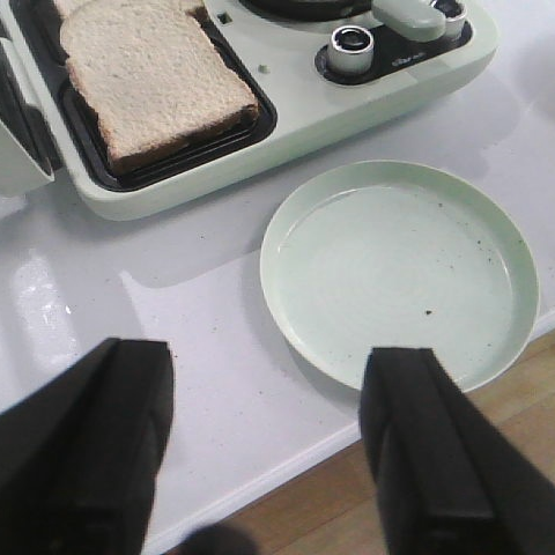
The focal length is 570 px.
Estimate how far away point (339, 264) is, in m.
0.399
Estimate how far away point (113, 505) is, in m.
0.074
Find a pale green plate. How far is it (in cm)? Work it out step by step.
Pixel: (384, 253)
Edge pixels: (260, 272), (535, 278)
Span in pixels = √((535 − 260)² + (278 − 272)²) = 275 px
Physical span ≈ 18.2 cm
Depth = focal length × physical span ÷ span in pixels = 570 × 18.2 ÷ 275 = 37.7 cm
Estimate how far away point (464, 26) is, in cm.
45.1
